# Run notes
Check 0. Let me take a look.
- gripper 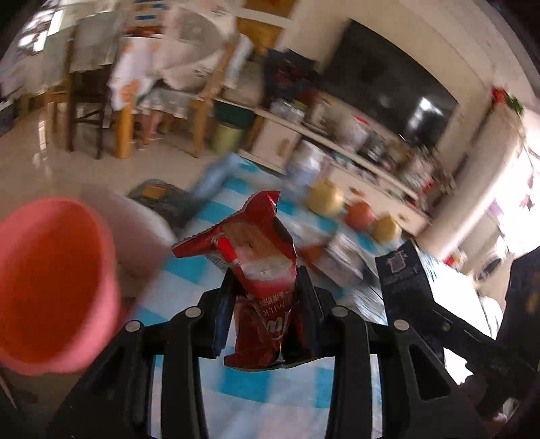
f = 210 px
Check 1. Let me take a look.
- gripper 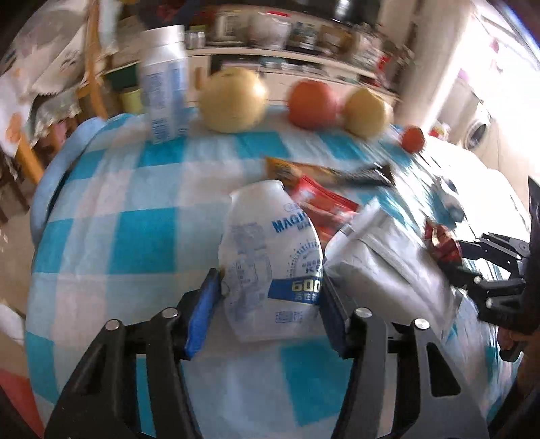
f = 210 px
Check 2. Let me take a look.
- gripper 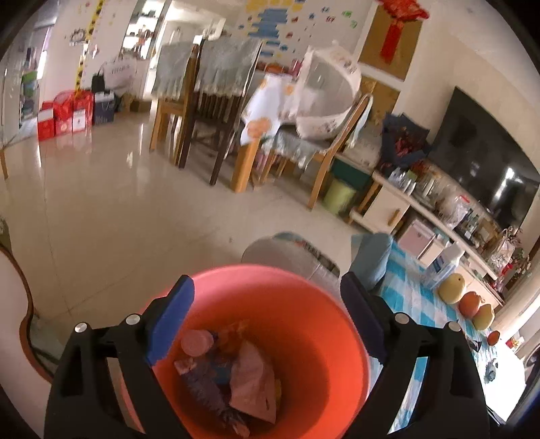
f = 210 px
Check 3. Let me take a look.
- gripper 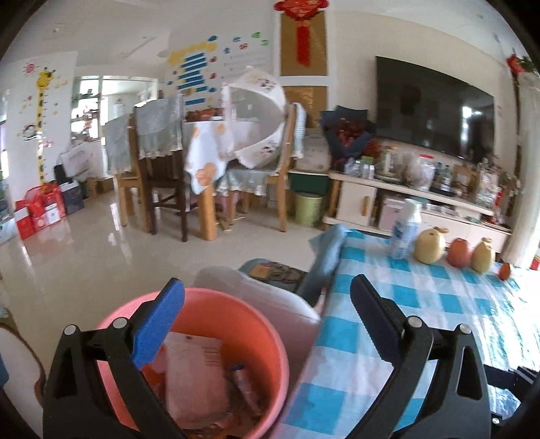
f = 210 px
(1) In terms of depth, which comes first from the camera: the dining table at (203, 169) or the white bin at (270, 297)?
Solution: the white bin
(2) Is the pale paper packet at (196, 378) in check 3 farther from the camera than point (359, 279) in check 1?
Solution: yes
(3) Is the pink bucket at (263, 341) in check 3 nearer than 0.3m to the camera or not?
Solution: yes
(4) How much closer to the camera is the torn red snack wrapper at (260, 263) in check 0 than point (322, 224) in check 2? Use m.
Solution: 1.26m
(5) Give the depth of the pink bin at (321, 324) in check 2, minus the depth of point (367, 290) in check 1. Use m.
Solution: 0.10m
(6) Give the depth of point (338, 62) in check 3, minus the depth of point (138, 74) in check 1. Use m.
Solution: 1.10m
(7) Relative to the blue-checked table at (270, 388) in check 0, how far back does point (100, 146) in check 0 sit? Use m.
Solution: 0.75m
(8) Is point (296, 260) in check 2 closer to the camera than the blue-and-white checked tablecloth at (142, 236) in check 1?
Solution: no
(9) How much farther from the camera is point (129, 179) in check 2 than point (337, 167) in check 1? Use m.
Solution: 0.89m
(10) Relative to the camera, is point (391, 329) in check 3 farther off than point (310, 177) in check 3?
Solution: no
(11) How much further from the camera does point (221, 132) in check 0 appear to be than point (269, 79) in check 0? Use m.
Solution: 0.25m
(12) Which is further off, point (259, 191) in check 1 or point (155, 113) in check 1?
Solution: point (155, 113) in check 1
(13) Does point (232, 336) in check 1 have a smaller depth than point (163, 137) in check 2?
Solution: yes
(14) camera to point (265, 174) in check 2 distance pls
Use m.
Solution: 1.51m
